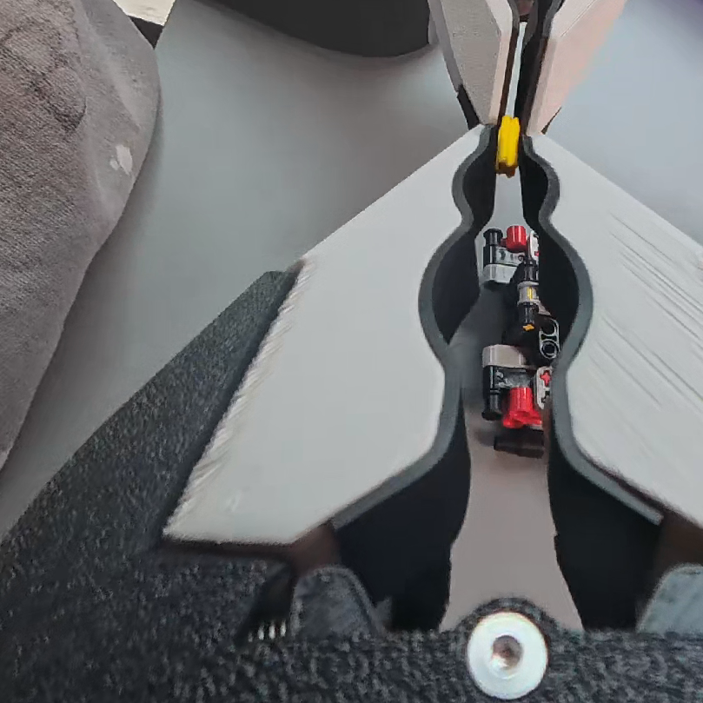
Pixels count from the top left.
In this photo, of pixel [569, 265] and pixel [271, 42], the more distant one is pixel [271, 42].
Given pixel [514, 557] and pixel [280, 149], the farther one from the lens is pixel [280, 149].
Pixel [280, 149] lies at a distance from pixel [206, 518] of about 0.236 m.
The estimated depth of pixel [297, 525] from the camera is 0.072 m.
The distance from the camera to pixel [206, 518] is 0.074 m.
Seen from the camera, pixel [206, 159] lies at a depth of 0.284 m.
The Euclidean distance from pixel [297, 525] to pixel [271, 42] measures 0.291 m.
